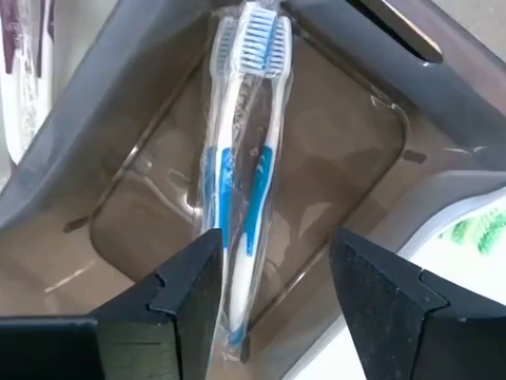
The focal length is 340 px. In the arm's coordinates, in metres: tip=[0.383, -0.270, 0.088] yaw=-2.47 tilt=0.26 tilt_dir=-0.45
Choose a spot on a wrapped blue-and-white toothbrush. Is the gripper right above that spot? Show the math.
Wrapped blue-and-white toothbrush: at (248, 181)
Going straight down, the gripper lands at: (287, 200)
Offset right in the image ≈ -0.020 m
Offset up in the image ≈ 0.011 m
Image right, in the arm's axes = (cos(yaw), sin(yaw)) = (cos(-2.47), sin(-2.47)) = (-0.783, -0.622)
Image up, in the arm's axes = (-sin(yaw), cos(yaw)) = (0.622, -0.783)
Move = offset right × image right + offset up × image up = -0.020 × (-0.783, -0.622) + 0.011 × (0.622, -0.783) = (0.023, 0.004) m
Goal = tip + move = (0.383, -0.270) + (0.023, 0.004) = (0.406, -0.266) m
Length of the move = √(0.023² + 0.004²) = 0.023 m
Lined up (within 0.02 m)? 0.023 ≥ 0.02, so no
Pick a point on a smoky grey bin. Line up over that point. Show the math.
Smoky grey bin: at (443, 95)
Going straight down, the gripper lands at: (287, 200)
Offset right in the image ≈ 0.061 m
Offset up in the image ≈ 0.051 m
Image right, in the arm's axes = (cos(yaw), sin(yaw)) = (cos(-2.47), sin(-2.47)) = (-0.783, -0.622)
Image up, in the arm's axes = (-sin(yaw), cos(yaw)) = (0.622, -0.783)
Move = offset right × image right + offset up × image up = 0.061 × (-0.783, -0.622) + 0.051 × (0.622, -0.783) = (-0.016, -0.078) m
Goal = tip + move = (0.383, -0.270) + (-0.016, -0.078) = (0.367, -0.348) m
Length of the move = √((-0.016)² + (-0.078)²) = 0.080 m
Lined up to begin with (within 0.02 m)? 0.080 ≥ 0.02, so no
